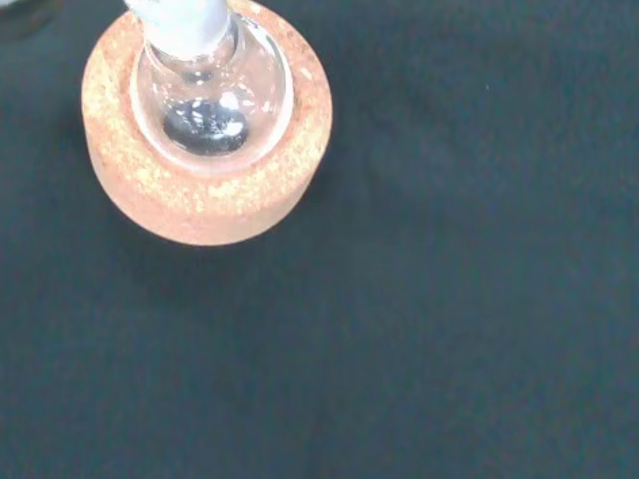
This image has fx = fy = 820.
[request] I want to know how far the spot at pixel x=544, y=186 is from the camera. Use a full sentence.
[reply] The scene depth at the spot at pixel x=544, y=186 is 310 millimeters.
[request] Along the viewing direction, how far away is the flask at x=211, y=94? Use a full sentence.
[reply] The depth of the flask at x=211, y=94 is 241 millimeters.
[request] Please tell me the depth of the spot at pixel x=352, y=14 as seen from the camera. Use a full sentence.
[reply] From the viewpoint of this photo, the spot at pixel x=352, y=14 is 316 millimeters away.
[request] Which is farther from the spot the photo was taken from, the spot at pixel x=43, y=448 or the spot at pixel x=355, y=60? Use a full sentence.
[reply] Of the spot at pixel x=43, y=448 and the spot at pixel x=355, y=60, the one with the larger depth is the spot at pixel x=355, y=60.
